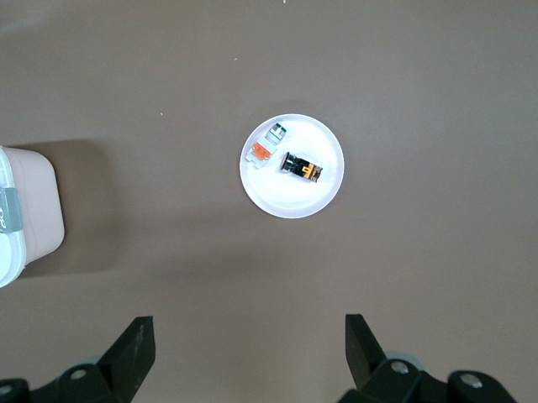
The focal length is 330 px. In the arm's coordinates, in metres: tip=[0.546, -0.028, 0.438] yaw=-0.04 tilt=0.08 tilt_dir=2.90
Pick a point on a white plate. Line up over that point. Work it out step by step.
White plate: pixel (286, 196)
Spot straight below the gripper: (280, 211)
Offset right in the image ≈ 0.010 m
Offset up in the image ≈ 0.026 m
Image right, in the arm's axes = (cos(yaw), sin(yaw)) = (cos(-0.04), sin(-0.04)) = (0.999, -0.040)
Image up, in the arm's axes = (-sin(yaw), cos(yaw)) = (0.040, 0.999)
Move = offset right × image right + offset up × image up = 0.010 × (0.999, -0.040) + 0.026 × (0.040, 0.999) = (0.011, 0.026) m
New position = tip + move = (0.546, -0.028) + (0.011, 0.026) = (0.557, -0.002) m
Distance to move = √(0.011² + 0.026²) = 0.028 m
Lined up before moving (within 0.02 m)? 0.028 ≥ 0.02, so no
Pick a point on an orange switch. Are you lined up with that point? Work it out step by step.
Orange switch: pixel (262, 151)
Spot straight below the gripper: (280, 211)
Offset right in the image ≈ -0.030 m
Offset up in the image ≈ 0.108 m
Image right, in the arm's axes = (cos(yaw), sin(yaw)) = (cos(-0.04), sin(-0.04)) = (0.999, -0.040)
Image up, in the arm's axes = (-sin(yaw), cos(yaw)) = (0.040, 0.999)
Move = offset right × image right + offset up × image up = -0.030 × (0.999, -0.040) + 0.108 × (0.040, 0.999) = (-0.026, 0.109) m
New position = tip + move = (0.546, -0.028) + (-0.026, 0.109) = (0.520, 0.081) m
Distance to move = √((-0.026)² + 0.109²) = 0.112 m
Lined up (within 0.02 m)? 0.112 ≥ 0.02, so no
